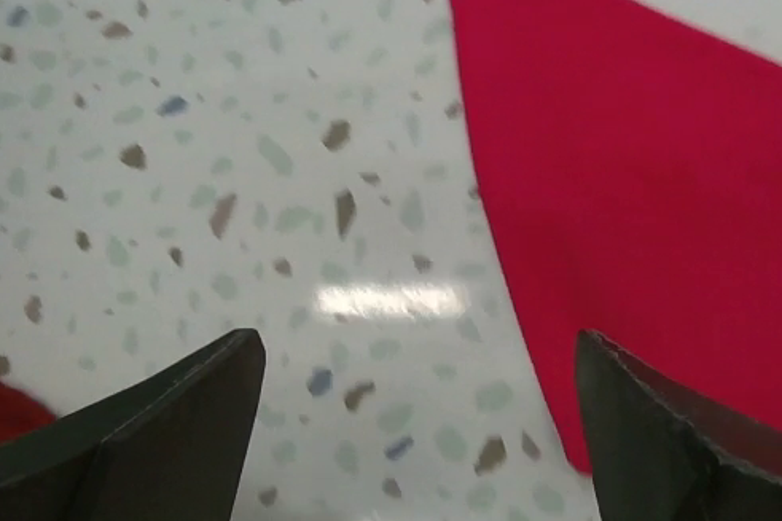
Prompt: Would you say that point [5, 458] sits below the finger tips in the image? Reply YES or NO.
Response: YES

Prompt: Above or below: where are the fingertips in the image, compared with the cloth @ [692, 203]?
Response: below

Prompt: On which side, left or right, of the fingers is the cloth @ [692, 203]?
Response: right

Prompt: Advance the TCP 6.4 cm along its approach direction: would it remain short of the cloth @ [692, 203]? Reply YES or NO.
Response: YES

